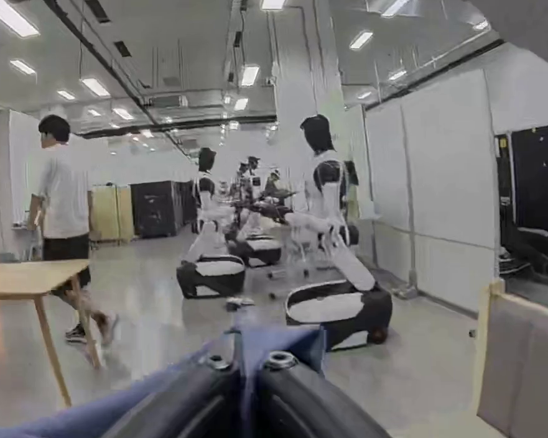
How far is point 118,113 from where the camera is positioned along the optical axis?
7472 mm

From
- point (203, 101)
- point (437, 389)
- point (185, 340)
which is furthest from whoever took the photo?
point (203, 101)

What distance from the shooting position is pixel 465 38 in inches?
297.47

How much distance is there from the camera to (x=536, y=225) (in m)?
3.185

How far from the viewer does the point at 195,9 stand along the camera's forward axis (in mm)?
6464

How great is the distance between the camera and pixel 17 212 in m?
5.613

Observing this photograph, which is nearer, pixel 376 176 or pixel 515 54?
pixel 376 176

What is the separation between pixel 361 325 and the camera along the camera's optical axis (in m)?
2.152

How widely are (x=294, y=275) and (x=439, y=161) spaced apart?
85.35 inches

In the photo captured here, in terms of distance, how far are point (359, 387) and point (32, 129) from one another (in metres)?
7.668

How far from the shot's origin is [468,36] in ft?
24.525

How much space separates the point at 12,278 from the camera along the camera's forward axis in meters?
1.542

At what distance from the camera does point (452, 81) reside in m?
2.249

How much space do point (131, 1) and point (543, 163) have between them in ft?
24.404

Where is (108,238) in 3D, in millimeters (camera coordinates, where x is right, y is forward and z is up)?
(-3653, 7247, -486)

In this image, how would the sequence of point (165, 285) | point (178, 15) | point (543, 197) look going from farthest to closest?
point (178, 15) → point (165, 285) → point (543, 197)

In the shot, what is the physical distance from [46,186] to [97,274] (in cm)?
319.7

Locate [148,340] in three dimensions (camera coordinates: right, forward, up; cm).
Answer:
(-97.6, 257.5, -97.9)

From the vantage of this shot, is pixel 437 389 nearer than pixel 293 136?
Yes

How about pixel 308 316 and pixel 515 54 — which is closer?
pixel 308 316

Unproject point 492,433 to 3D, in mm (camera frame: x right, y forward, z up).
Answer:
(551, 676, -546)

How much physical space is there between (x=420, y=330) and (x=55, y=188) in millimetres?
2736

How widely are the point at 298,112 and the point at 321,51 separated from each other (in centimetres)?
116.3
